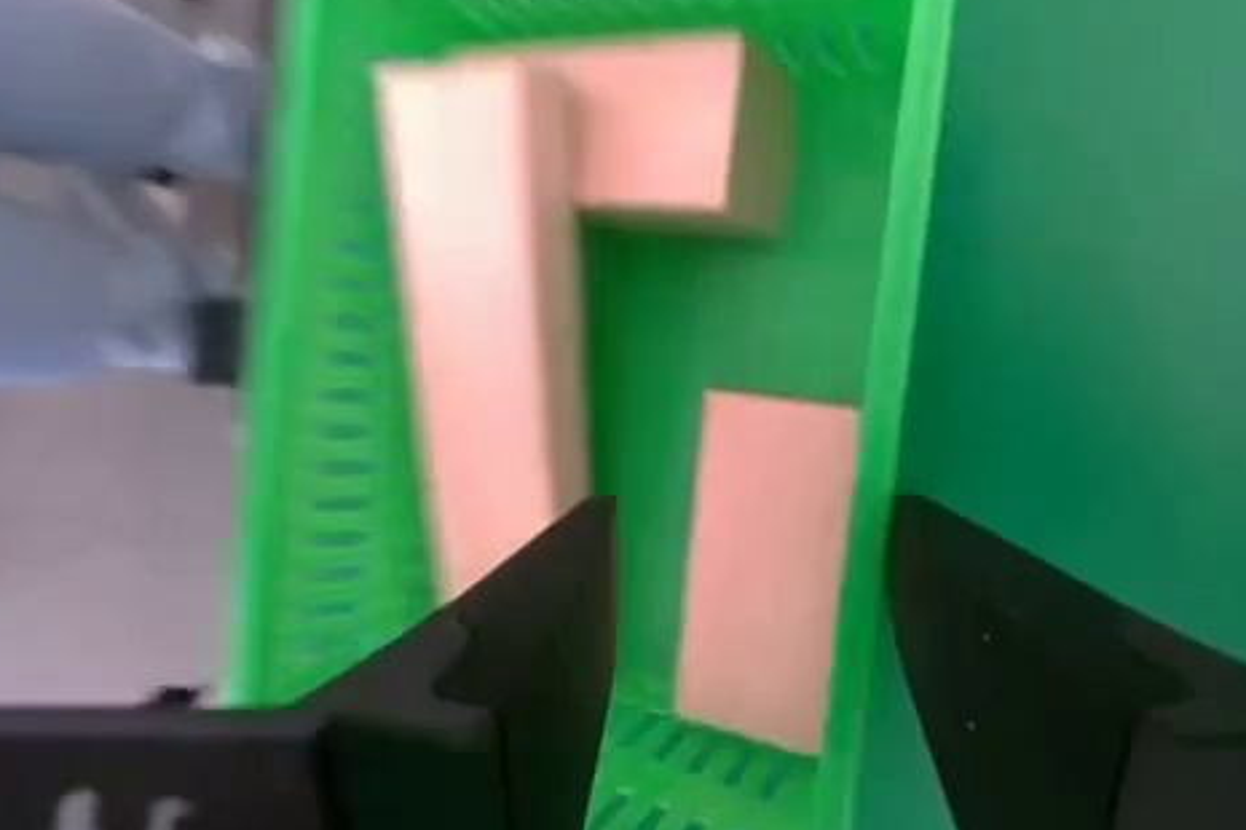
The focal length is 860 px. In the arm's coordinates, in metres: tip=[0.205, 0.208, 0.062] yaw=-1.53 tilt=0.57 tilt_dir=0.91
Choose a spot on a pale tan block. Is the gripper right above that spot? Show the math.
Pale tan block: pixel (472, 119)
Where the gripper would land: (819, 495)
Gap right in the picture ≈ -0.057 m
Gap up in the picture ≈ 0.064 m
Picture right, in the arm's axes = (cos(yaw), sin(yaw)) = (cos(-1.53), sin(-1.53)) = (0.041, -0.999)
Picture up, in the arm's axes = (-sin(yaw), cos(yaw)) = (0.999, 0.041)
Move = gap right × picture right + gap up × picture up = -0.057 × (0.041, -0.999) + 0.064 × (0.999, 0.041) = (0.062, 0.060) m
Target = tip + move = (0.205, 0.208) + (0.062, 0.060) = (0.267, 0.268) m
Distance to move = √(0.062² + 0.060²) = 0.086 m
Lined up (within 0.02 m)? 0.086 ≥ 0.02, so no
